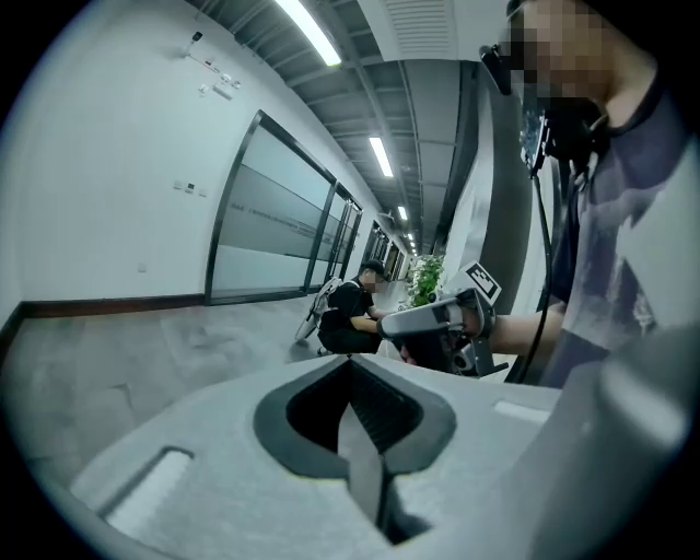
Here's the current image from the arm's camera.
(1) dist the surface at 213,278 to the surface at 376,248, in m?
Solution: 4.034 m.
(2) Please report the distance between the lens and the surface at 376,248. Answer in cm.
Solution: 478.5 cm.
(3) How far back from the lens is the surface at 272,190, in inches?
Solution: 83.5 in.
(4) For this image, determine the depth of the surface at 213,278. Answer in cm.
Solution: 172.7 cm.
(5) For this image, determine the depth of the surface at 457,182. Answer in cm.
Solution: 275.3 cm.
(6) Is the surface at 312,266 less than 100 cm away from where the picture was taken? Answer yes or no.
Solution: No.
